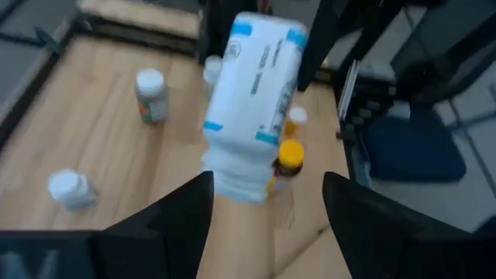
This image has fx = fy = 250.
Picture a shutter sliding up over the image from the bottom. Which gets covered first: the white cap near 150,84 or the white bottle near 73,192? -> the white bottle
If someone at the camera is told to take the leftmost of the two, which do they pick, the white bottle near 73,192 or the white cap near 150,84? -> the white bottle
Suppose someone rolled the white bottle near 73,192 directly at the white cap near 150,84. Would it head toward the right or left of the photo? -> right
